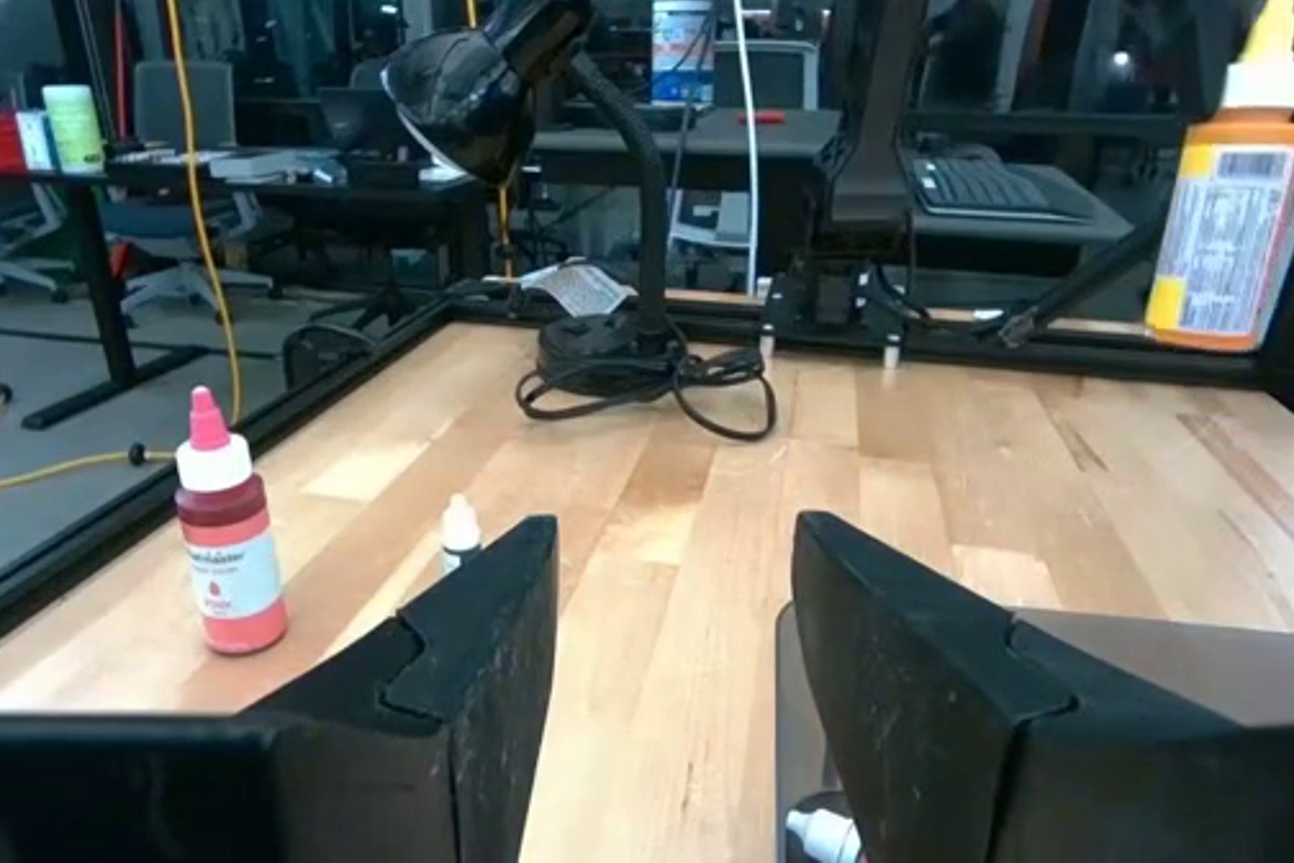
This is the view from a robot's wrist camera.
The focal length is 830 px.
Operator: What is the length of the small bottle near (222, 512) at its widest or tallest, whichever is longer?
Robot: approx. 11.8cm
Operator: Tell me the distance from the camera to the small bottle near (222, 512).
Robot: approx. 34.0cm
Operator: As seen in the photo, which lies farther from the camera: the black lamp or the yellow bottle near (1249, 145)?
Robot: the black lamp
